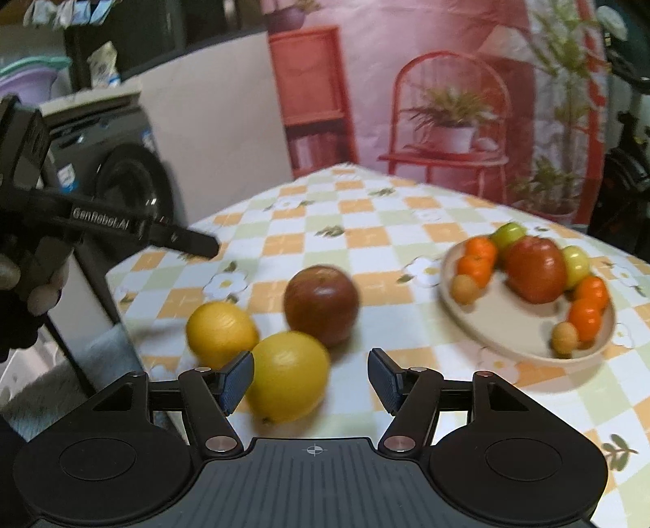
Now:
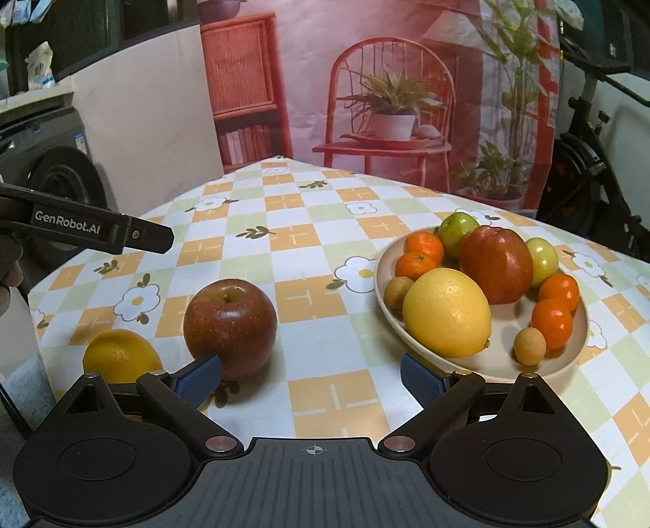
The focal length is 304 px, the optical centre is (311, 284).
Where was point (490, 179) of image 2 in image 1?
[544, 193]
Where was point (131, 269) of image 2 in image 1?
[216, 257]
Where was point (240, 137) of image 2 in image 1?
[309, 143]
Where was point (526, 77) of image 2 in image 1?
[576, 91]
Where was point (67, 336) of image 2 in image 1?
[154, 311]
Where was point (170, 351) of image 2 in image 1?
[260, 325]
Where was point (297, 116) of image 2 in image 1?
[363, 125]
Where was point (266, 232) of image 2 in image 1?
[342, 231]
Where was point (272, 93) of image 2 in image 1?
[339, 103]
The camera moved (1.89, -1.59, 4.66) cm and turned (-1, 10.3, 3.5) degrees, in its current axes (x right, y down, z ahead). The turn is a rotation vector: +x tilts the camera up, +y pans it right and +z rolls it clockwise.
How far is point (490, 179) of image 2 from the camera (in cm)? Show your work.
Same point in image 1: (544, 193)
Lens distortion: too large to triangulate
Estimated depth ≈ 92.8 cm
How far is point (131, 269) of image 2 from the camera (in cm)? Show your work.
Same point in image 1: (216, 257)
Lens distortion: too large to triangulate
Estimated depth ≈ 32.2 cm
